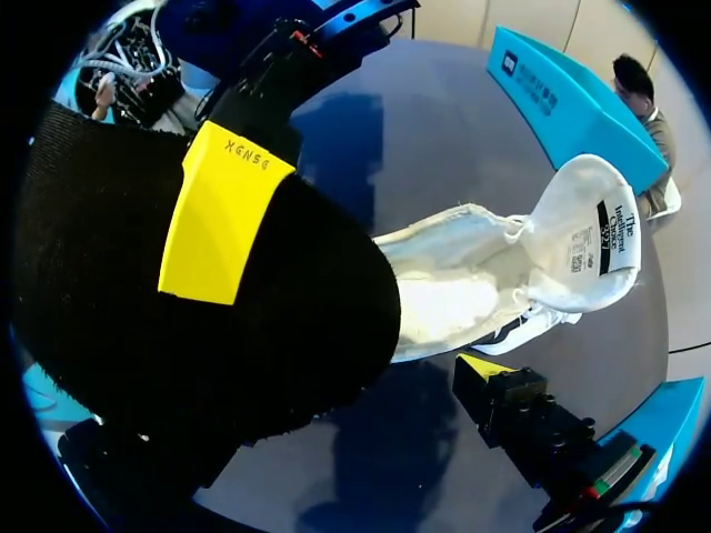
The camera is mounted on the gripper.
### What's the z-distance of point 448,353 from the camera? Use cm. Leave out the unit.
19.7

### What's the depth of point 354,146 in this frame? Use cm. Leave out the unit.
27.5

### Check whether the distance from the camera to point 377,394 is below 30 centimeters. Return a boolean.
True

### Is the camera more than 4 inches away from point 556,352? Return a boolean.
True

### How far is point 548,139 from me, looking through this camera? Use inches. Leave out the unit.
9.8

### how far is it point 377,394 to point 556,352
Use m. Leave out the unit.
0.197

